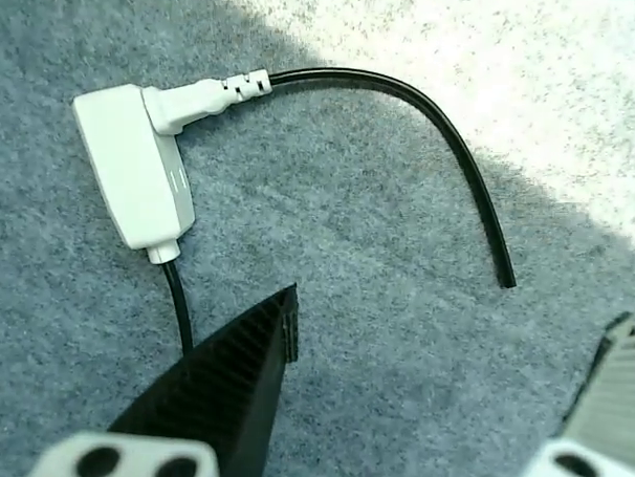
Need depth of the spot at pixel <605, 306> from the camera. (in inches) Tell me briefly.
6.8 inches or so.
Find the difference in distance from the camera, the spot at pixel <27, 45> versus the spot at pixel <143, 103>. (in inches) Tell me briefly.
0.9 inches.
depth from camera for the spot at pixel <29, 284>
(in inches) Tell me briefly.
That's 7.2 inches.
